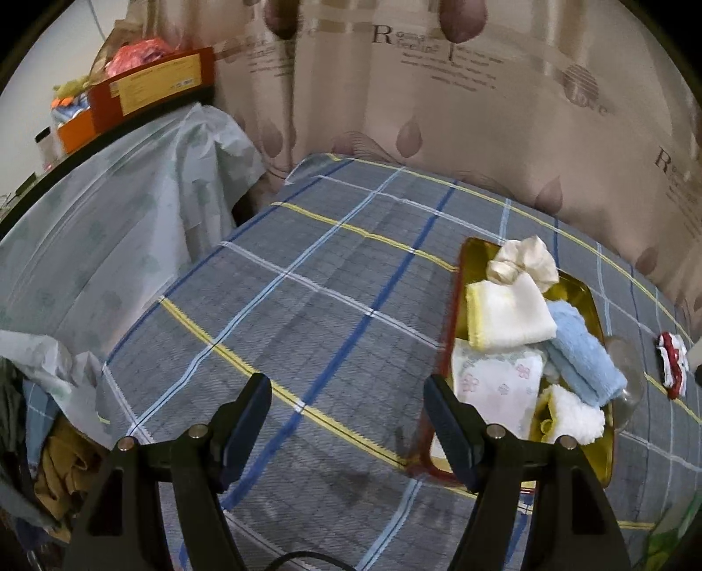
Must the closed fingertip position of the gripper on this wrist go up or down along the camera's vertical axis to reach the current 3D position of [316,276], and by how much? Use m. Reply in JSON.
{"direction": "up", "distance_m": 0.064}

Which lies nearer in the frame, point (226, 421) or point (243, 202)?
point (226, 421)

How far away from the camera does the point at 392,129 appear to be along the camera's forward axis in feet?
1.47

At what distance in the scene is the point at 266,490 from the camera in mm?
153

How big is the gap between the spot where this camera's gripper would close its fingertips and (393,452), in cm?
9.6

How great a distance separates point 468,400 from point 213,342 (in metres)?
0.23

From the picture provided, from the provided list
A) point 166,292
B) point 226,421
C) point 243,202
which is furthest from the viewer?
point 243,202

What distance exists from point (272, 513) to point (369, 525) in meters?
0.07

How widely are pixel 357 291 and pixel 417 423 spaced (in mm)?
143

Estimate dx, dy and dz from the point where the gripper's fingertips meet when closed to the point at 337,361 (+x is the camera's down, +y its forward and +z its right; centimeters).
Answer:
(1.5, 9.5, -0.7)

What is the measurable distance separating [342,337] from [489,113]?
0.43 meters

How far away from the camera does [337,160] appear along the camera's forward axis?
19.58 inches

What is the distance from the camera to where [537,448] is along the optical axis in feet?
0.21

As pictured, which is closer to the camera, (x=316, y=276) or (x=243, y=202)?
(x=316, y=276)

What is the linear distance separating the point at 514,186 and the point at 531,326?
1.159ft

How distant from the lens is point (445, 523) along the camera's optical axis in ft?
0.45

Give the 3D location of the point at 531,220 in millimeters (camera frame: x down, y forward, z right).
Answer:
(-145, 376, 327)

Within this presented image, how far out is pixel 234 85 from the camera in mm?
488

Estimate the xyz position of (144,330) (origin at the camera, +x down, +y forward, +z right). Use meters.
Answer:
(0.030, 0.234, -0.221)

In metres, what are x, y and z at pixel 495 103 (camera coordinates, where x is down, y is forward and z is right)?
(-0.325, 0.298, 0.243)

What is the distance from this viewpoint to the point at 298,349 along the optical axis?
23.1cm

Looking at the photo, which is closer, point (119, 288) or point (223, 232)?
point (119, 288)

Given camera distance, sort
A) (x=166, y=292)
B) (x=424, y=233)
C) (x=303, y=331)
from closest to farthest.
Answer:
(x=303, y=331) → (x=166, y=292) → (x=424, y=233)

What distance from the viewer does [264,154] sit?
50.7 cm

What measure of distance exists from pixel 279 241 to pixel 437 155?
346 mm

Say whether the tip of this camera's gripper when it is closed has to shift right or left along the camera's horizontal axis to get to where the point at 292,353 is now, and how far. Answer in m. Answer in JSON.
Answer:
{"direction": "left", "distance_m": 0.046}

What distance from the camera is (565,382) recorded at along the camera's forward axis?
0.17 meters
